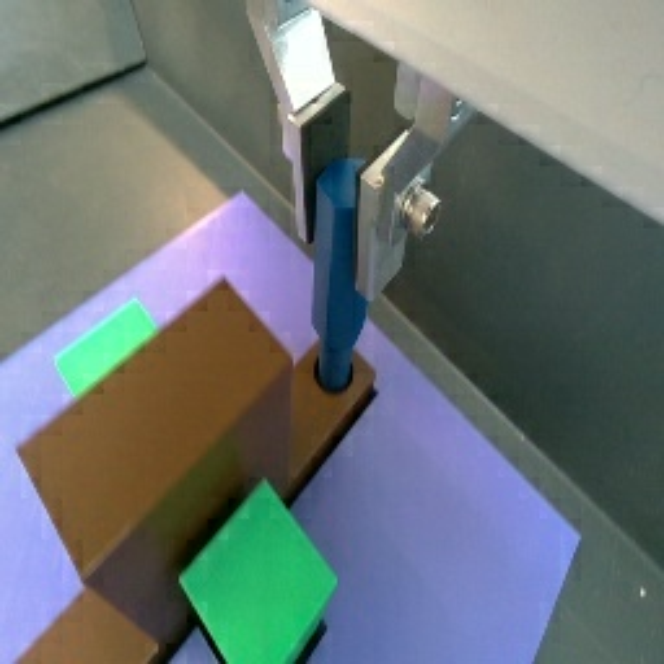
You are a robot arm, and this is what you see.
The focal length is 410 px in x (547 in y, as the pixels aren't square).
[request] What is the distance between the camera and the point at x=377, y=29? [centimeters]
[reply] 8.0 centimetres
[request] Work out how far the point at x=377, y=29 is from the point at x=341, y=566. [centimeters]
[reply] 14.1 centimetres
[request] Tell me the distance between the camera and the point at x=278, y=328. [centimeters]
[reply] 21.1 centimetres
